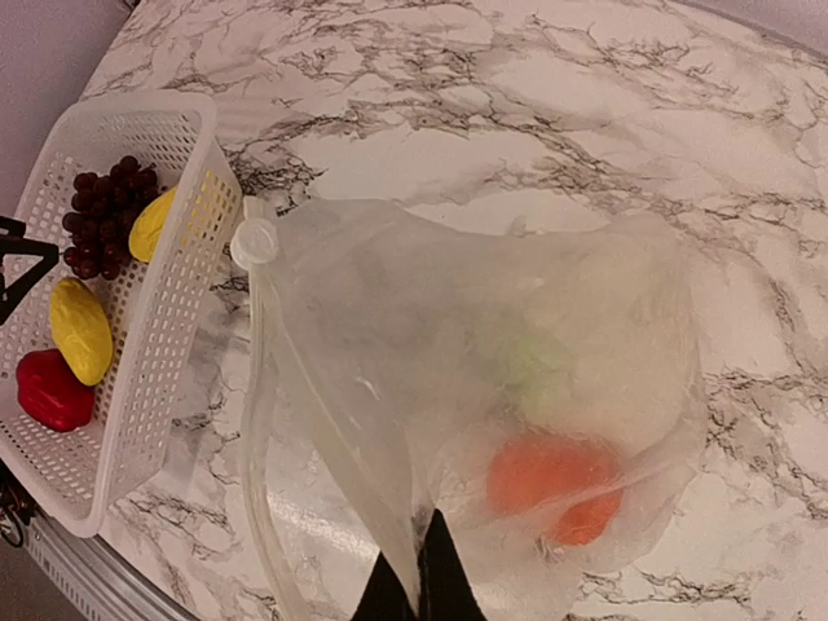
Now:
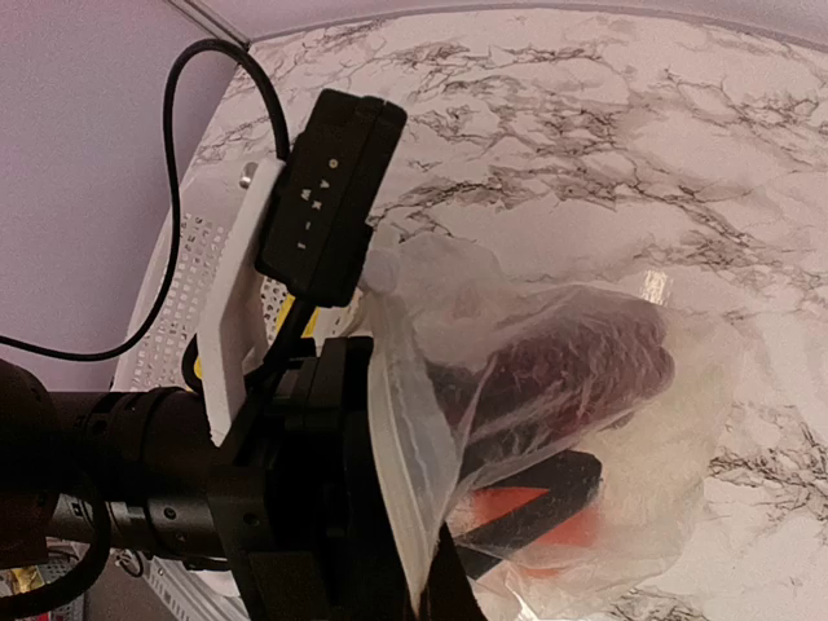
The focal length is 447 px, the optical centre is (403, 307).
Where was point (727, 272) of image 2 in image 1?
[582, 196]
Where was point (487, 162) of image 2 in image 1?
[346, 97]
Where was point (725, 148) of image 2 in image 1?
[585, 84]
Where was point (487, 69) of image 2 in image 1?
[358, 14]
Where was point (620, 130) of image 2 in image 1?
[480, 66]
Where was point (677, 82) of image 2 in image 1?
[543, 26]
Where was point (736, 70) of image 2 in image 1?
[606, 18]
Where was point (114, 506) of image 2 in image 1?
moved
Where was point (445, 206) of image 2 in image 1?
[302, 139]
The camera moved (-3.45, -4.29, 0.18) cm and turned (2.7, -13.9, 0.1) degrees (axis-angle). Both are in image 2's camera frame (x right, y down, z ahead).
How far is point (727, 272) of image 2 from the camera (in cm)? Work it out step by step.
Same point in image 1: (582, 196)
Lens distortion: too large to triangulate
Depth by eye ≈ 26.3 cm
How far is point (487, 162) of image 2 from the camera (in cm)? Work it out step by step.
Same point in image 1: (346, 97)
Lens distortion: too large to triangulate
Depth by eye ≈ 37.8 cm
